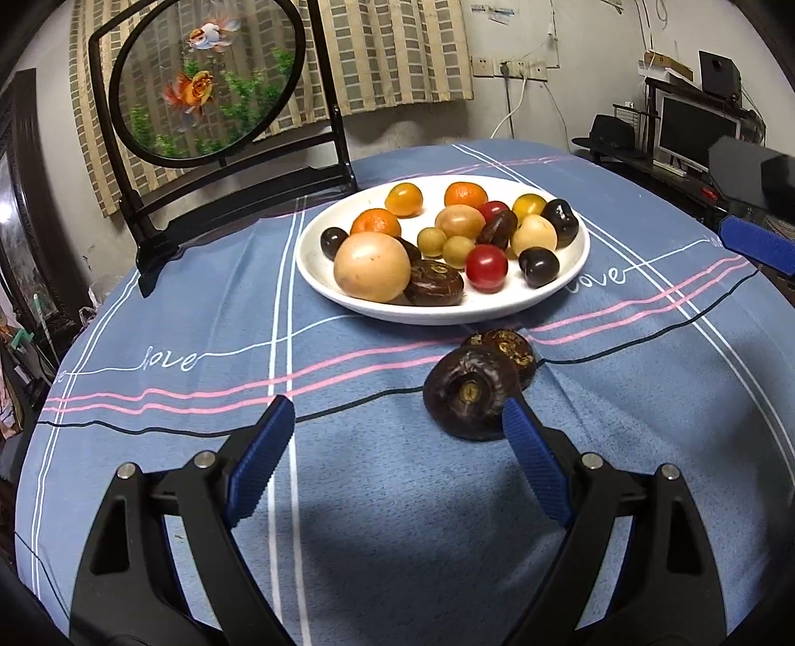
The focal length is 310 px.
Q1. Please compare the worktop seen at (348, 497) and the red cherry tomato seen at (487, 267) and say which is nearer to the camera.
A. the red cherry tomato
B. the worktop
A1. B. the worktop

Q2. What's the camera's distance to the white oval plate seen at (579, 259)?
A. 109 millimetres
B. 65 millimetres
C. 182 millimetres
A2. C. 182 millimetres

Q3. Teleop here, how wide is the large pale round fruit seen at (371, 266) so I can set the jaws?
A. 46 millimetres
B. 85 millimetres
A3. A. 46 millimetres

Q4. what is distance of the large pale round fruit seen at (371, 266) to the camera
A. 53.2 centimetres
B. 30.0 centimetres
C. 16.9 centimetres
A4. C. 16.9 centimetres

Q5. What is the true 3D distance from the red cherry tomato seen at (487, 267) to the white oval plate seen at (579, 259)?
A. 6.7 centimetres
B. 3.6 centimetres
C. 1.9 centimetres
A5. A. 6.7 centimetres

